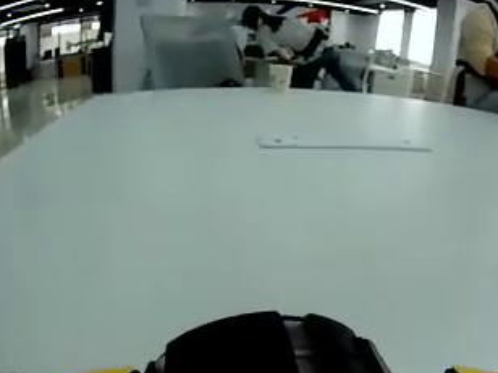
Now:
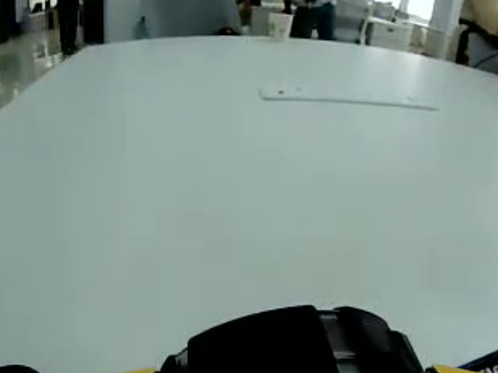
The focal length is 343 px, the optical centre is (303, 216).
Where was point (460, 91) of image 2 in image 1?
[458, 131]
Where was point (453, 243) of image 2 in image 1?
[449, 274]
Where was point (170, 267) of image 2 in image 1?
[168, 300]
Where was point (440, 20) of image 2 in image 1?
[440, 63]
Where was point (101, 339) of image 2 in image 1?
[97, 364]
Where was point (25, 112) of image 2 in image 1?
[34, 154]
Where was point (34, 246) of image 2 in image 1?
[39, 277]
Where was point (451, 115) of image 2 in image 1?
[449, 154]
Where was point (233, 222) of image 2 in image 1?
[230, 259]
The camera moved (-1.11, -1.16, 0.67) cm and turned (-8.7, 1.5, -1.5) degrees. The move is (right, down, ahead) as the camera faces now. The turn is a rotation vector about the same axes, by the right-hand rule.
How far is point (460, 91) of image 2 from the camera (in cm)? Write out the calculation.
In image 1: (458, 131)
Lens distortion: too large to triangulate
Depth by eye ≈ 74.9 cm
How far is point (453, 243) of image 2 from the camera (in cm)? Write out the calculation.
In image 1: (449, 274)
Lens distortion: too large to triangulate
Depth by eye ≈ 26.1 cm
